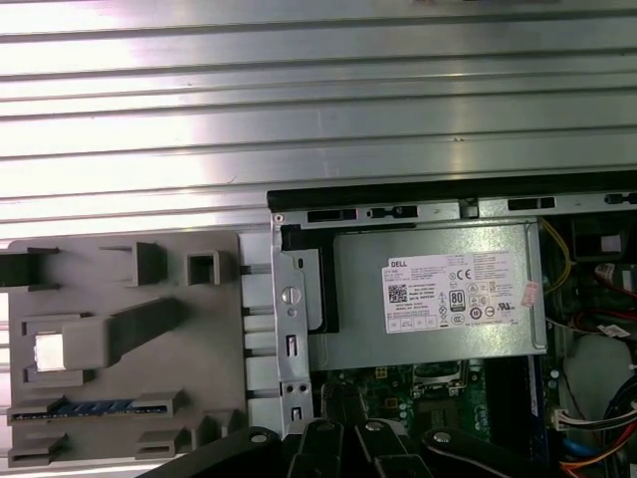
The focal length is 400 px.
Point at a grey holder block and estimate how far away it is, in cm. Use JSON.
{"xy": [96, 341], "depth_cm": 23.2}
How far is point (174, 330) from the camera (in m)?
0.37
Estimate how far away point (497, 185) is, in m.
0.22
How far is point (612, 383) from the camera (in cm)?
37.8
